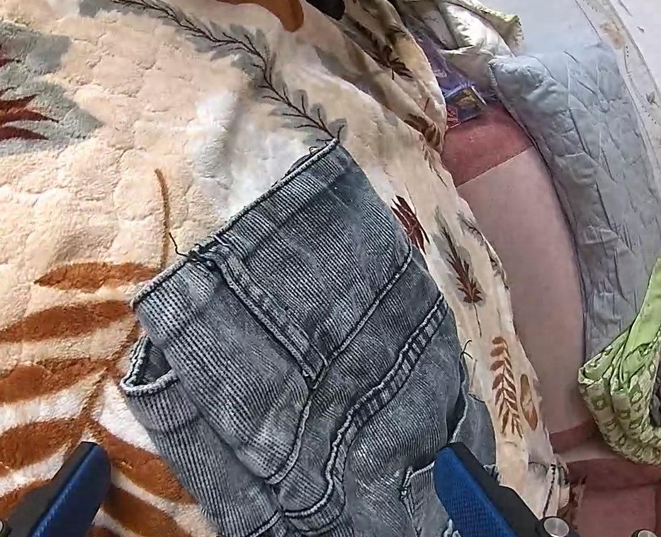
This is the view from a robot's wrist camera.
Input: Need depth of the faded blue-grey denim pants @ <322, 380> from the camera.
Output: Roughly 14.3 cm
Input: Which of these two is further from the camera: point <383, 430>, point <420, 180>?
Output: Point <420, 180>
Input: what depth is point <172, 179> at
Output: Roughly 14.8 cm
Input: How long would a straight line from point <398, 304> to the faded blue-grey denim pants @ <322, 380> be?
Output: Roughly 5.9 cm
Input: Which has the larger distance to the camera, point <376, 388> or point <344, 510>?
Output: Point <376, 388>
Input: What's the distance from my viewpoint to point <398, 304>?
Output: Roughly 18.2 cm
Input: What depth does the camera see point <557, 281> at?
Output: Roughly 67.1 cm
Input: Any idea how far point <172, 179> is from point <420, 180>?
Output: Roughly 35.7 cm
